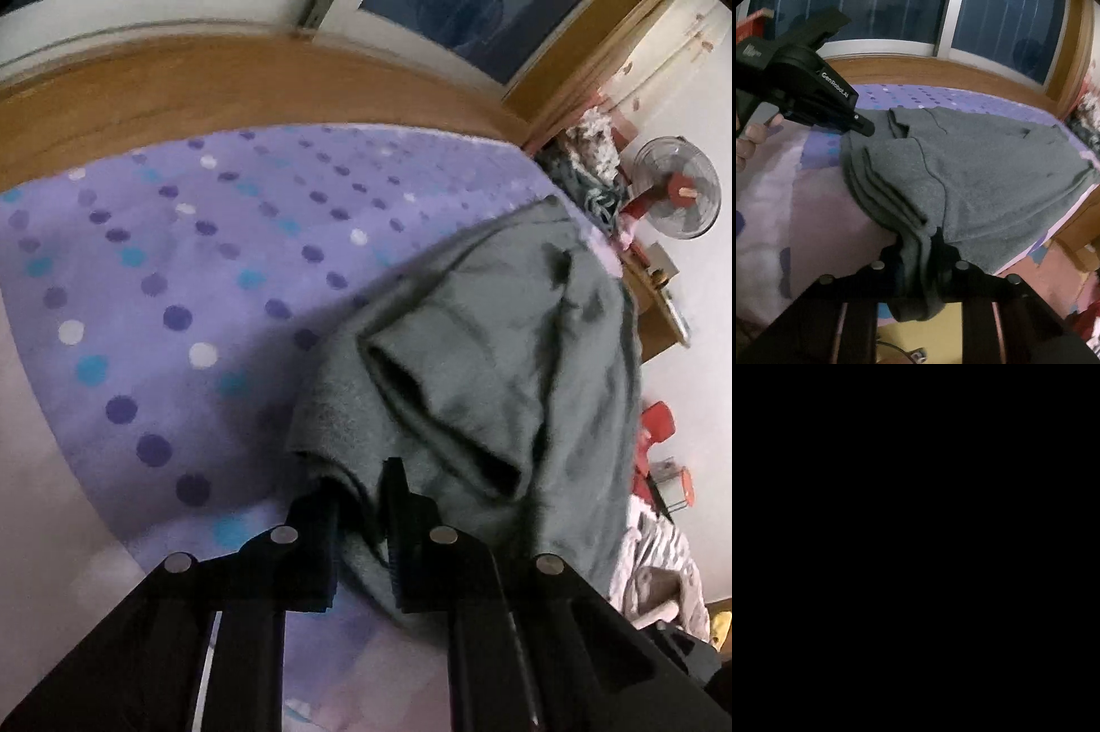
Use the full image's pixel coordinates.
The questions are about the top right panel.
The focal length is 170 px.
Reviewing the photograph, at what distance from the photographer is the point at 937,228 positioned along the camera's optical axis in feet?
0.362

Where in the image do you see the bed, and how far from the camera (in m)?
(825, 219), 0.120 m

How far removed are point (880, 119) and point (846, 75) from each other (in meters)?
0.219

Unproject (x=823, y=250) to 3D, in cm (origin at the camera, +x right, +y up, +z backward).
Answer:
(-6.7, -4.9, -10.2)

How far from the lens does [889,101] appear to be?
0.975 feet

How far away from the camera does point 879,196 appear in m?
0.130

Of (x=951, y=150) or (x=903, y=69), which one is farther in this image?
(x=903, y=69)

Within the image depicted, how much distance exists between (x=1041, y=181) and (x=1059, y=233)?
1.361 m

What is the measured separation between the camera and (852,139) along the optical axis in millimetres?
179

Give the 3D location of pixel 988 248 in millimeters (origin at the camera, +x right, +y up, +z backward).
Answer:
(53, -49, -114)

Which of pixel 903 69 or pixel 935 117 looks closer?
pixel 935 117

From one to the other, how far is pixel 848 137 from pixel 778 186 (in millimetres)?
98

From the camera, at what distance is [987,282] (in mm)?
62

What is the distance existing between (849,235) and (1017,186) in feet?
0.554

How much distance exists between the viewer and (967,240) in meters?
0.116

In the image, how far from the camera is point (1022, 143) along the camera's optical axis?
226 mm

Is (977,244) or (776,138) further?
(776,138)

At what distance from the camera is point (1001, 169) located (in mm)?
176
